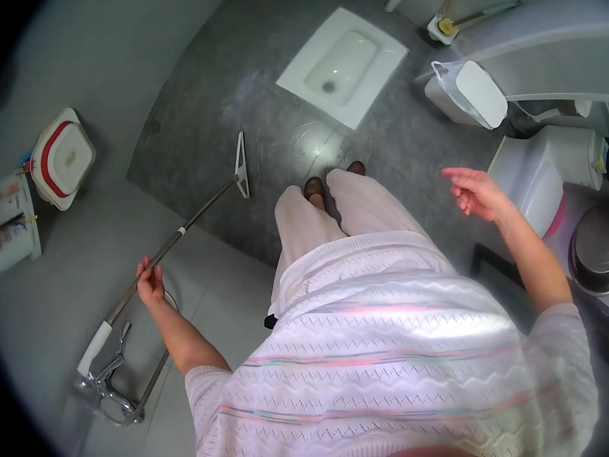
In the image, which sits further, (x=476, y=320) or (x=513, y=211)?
(x=513, y=211)

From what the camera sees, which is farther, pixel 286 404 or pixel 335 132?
pixel 335 132

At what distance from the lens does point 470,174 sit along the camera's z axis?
328 millimetres

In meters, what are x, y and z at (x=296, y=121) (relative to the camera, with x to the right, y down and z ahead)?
(-0.047, -0.497, 1.021)

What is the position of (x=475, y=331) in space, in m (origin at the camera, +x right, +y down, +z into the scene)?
(0.138, 0.088, 0.142)

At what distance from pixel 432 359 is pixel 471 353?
0.034 m

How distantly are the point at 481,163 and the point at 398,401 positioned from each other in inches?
53.15

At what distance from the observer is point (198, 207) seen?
1151 mm

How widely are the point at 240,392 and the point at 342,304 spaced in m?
0.126

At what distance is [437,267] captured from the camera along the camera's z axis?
30.9cm

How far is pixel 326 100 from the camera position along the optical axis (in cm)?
101.4

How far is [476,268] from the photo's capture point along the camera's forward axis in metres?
1.218

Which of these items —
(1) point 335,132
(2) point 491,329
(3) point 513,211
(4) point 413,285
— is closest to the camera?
(2) point 491,329

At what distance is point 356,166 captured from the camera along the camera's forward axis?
3.523 feet

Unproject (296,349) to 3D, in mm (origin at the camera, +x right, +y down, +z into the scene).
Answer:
(-9, 104, 184)

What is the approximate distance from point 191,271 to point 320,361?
83.7 cm

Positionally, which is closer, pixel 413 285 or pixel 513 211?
pixel 413 285

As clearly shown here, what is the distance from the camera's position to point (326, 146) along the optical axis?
106.9cm

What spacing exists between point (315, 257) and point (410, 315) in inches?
8.54

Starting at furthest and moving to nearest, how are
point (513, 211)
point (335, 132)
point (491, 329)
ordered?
point (335, 132)
point (513, 211)
point (491, 329)

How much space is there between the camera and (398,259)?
0.317 m

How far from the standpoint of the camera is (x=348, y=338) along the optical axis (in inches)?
6.91

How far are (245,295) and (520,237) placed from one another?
2.736 ft
